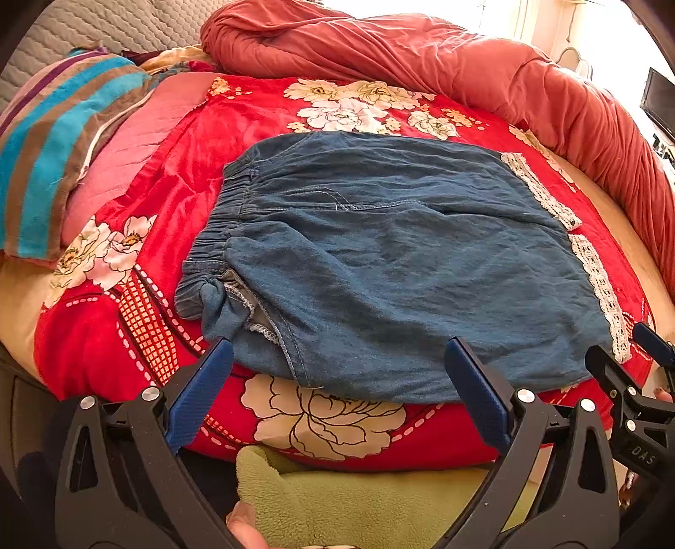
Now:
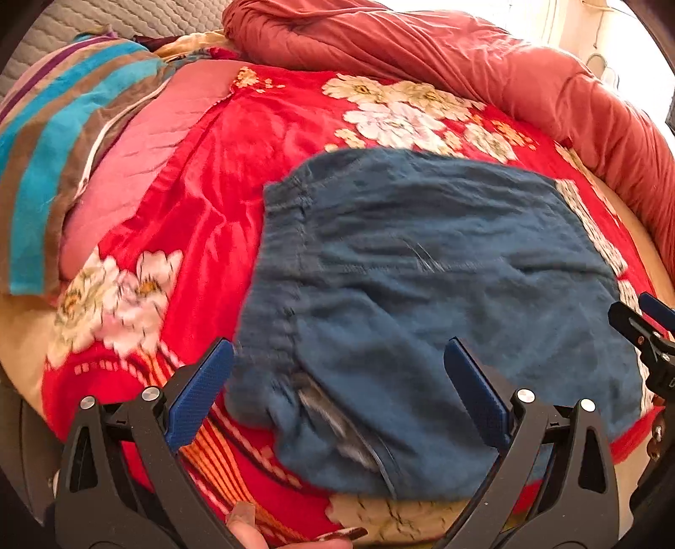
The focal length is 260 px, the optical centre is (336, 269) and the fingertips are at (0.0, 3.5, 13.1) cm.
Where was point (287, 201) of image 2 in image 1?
[240, 173]
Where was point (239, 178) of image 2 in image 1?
[208, 164]
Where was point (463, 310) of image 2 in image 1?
[374, 237]
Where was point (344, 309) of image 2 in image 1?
[267, 231]
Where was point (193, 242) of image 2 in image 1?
[167, 204]
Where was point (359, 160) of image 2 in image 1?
[300, 141]
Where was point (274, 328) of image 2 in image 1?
[215, 246]
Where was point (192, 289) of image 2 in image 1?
[162, 234]
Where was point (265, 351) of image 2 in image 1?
[206, 260]
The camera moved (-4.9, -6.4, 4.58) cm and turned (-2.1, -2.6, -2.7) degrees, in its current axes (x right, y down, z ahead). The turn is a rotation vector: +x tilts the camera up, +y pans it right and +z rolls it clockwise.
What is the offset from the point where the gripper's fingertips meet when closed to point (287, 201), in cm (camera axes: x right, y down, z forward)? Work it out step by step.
Same point in image 1: (240, 173)
Lens distortion: too large to triangulate
Depth by eye ≈ 22.1 cm
Right of the camera ≈ -4.3 cm
Down from the camera ≈ -6.0 cm
Offset = (right, down, depth) - fingertips = (-4.3, -6.0, 22.1) - (0.0, 3.5, 13.1) = (-4.3, -9.5, 9.0) cm
Between the fingers? no
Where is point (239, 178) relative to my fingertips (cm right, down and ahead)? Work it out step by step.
Same point in image 1: (208, 164)
Lens distortion: too large to triangulate
Depth by eye ≈ 25.2 cm
Right of the camera ≈ -10.3 cm
Down from the camera ≈ -9.7 cm
Offset = (right, down, depth) - fingertips = (-10.3, -9.7, 25.2) - (0.0, 3.5, 13.1) = (-10.3, -13.2, 12.1) cm
Between the fingers? no
